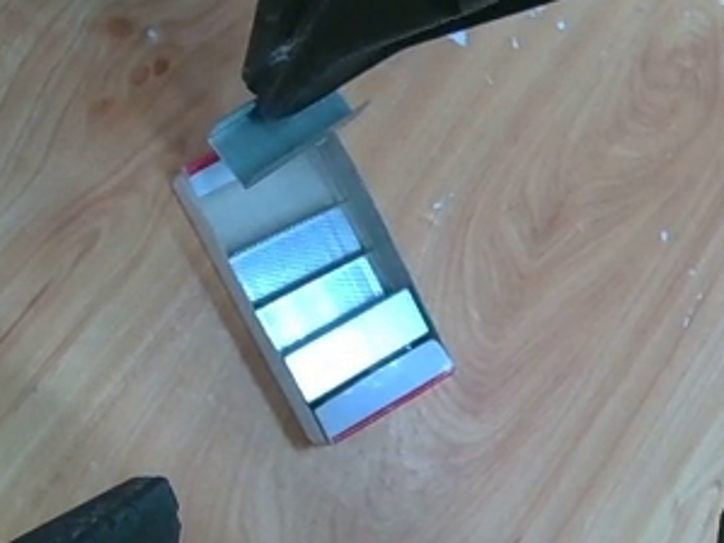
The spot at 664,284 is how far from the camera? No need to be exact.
The depth is 11 in.
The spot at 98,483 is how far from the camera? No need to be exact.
The depth is 8 in.
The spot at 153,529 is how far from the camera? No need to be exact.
The depth is 6 in.
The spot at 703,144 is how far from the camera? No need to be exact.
The depth is 11 in.
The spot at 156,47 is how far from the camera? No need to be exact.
The depth is 9 in.
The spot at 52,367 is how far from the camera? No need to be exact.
The depth is 8 in.
